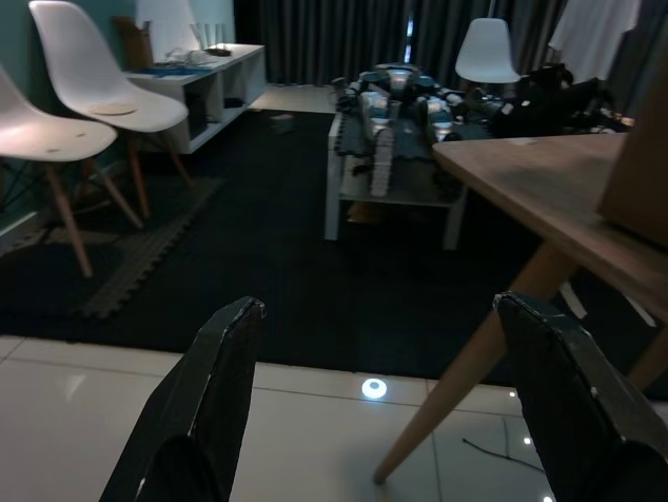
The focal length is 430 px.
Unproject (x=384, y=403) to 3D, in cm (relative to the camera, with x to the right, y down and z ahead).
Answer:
(12.4, 37.4, 105.0)

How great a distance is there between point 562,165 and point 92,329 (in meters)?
1.205

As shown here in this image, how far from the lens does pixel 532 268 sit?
0.523m

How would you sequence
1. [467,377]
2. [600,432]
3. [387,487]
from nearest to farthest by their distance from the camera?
[600,432] < [467,377] < [387,487]

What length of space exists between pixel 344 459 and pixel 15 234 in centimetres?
135.8

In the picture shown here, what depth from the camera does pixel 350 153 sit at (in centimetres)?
132.2

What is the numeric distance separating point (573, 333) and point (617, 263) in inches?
11.56

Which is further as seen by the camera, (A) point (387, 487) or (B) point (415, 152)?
(B) point (415, 152)

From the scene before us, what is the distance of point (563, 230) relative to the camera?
36.5 cm

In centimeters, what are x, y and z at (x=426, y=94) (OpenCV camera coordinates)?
(33.3, -56.4, 153.7)

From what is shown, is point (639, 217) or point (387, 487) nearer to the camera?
point (639, 217)

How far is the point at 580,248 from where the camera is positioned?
0.346 meters

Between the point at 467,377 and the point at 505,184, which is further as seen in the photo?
the point at 467,377

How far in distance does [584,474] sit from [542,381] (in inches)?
0.72

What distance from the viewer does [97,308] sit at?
49.59 inches

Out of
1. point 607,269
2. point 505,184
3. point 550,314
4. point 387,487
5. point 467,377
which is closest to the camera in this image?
point 550,314

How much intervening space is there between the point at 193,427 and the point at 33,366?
1276 mm

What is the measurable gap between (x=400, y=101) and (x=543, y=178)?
1213 mm

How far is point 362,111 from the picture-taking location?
4.994ft

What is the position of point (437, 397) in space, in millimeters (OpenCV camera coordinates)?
(170, 238, 695)

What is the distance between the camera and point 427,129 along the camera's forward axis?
137.6 cm

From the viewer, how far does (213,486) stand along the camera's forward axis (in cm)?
7.3

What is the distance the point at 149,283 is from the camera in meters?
1.374
